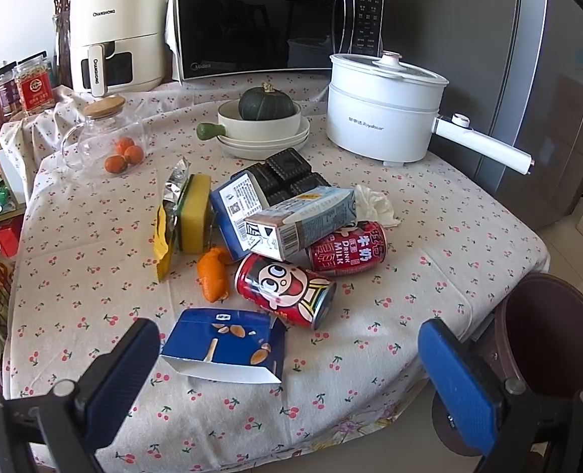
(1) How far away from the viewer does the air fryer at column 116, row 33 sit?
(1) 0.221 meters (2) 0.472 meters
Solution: 2
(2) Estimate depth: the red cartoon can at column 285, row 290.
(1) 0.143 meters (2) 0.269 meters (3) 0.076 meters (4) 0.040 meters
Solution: 2
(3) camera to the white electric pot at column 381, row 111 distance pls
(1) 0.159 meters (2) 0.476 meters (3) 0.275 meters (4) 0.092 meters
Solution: 2
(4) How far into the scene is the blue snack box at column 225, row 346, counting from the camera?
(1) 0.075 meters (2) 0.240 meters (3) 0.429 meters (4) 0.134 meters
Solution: 2
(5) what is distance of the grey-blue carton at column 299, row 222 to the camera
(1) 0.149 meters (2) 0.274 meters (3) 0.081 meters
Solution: 2
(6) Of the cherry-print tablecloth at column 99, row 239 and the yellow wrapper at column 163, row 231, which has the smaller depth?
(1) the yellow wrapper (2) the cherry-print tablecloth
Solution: 1
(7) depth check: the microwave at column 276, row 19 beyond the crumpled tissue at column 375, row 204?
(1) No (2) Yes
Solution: 2
